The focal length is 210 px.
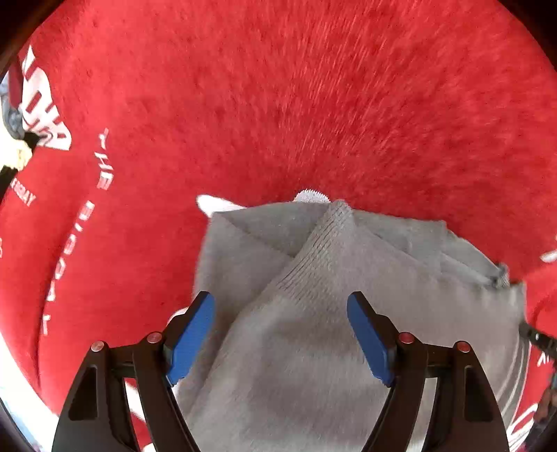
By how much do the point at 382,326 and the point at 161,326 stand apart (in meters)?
0.164

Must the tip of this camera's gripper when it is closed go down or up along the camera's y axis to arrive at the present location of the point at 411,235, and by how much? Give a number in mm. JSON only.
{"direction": "up", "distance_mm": 37}

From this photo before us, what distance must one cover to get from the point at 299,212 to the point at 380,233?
70mm

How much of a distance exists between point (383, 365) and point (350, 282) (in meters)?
0.083

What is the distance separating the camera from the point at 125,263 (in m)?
0.169

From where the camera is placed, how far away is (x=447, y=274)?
15.3cm

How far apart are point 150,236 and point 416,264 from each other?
9.58 inches

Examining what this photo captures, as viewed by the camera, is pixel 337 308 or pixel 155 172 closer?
pixel 337 308

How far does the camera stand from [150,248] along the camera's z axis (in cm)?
17.4

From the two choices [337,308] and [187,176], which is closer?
[337,308]

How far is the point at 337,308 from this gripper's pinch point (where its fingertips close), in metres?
0.041

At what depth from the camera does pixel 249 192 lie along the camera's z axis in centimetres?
18.4

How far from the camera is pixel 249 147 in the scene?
155mm

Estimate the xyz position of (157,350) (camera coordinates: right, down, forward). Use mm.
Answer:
(-46, 42, 63)

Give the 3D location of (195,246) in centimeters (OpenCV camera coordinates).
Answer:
(-7.2, 0.8, 17.5)

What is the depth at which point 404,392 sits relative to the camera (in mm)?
44

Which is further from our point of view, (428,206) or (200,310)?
(428,206)

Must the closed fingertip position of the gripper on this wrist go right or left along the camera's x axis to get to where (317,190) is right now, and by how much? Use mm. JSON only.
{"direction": "right", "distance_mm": 32}

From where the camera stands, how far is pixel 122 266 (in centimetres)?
16.8

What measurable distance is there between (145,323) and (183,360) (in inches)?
4.52

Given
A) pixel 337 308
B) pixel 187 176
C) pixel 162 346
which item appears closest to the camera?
pixel 162 346

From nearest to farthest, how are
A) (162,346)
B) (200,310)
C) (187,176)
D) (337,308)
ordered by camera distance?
1. (162,346)
2. (200,310)
3. (337,308)
4. (187,176)

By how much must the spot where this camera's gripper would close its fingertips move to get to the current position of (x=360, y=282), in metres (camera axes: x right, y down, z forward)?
(0.059, -0.003, 0.014)

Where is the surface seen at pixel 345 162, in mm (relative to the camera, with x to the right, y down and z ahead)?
(48, -55, 145)

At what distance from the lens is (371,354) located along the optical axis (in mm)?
74

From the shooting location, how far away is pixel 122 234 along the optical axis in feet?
0.590
